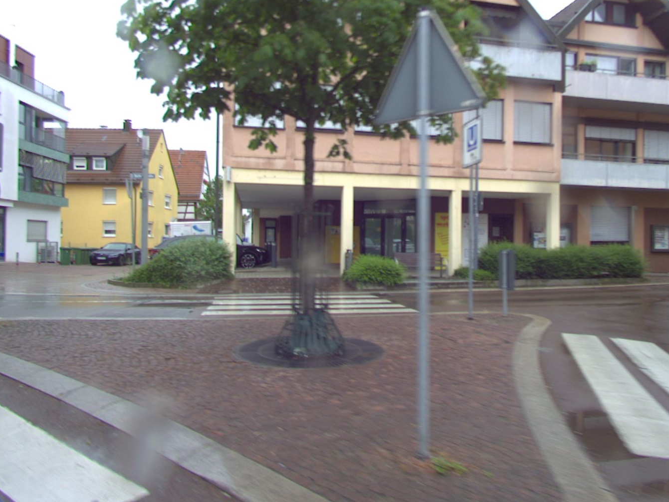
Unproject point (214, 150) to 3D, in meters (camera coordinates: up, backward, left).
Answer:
(3.15, -16.21, 3.85)

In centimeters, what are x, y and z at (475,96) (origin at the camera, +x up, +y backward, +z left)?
(96, -310, -90)

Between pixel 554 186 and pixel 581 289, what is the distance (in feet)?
14.2

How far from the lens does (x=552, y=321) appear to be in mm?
8875

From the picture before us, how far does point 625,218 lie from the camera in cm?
2191

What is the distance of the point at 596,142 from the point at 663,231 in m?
5.48

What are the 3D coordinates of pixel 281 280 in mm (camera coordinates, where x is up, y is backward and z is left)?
(-918, -16044, 1688)

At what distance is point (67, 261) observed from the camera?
30990 millimetres

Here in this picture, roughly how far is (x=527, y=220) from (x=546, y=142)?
3926 millimetres

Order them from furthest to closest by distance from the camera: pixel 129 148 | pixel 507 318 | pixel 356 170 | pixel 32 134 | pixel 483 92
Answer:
pixel 129 148 → pixel 32 134 → pixel 356 170 → pixel 507 318 → pixel 483 92

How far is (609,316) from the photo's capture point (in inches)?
376

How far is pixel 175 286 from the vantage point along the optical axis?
46.8 ft

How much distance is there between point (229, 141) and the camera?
16177 mm

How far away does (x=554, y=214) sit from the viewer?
1821cm

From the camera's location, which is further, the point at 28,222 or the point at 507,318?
the point at 28,222

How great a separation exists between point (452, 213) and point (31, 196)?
87.0 ft

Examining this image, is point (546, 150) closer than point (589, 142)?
Yes

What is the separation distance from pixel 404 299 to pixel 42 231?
29.7 metres

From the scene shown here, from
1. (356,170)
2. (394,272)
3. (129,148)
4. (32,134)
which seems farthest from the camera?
(129,148)

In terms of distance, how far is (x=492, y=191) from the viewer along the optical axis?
18.4 meters

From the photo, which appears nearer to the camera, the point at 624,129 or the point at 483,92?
the point at 483,92

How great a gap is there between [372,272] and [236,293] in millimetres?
3895

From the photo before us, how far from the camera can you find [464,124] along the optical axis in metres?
9.08
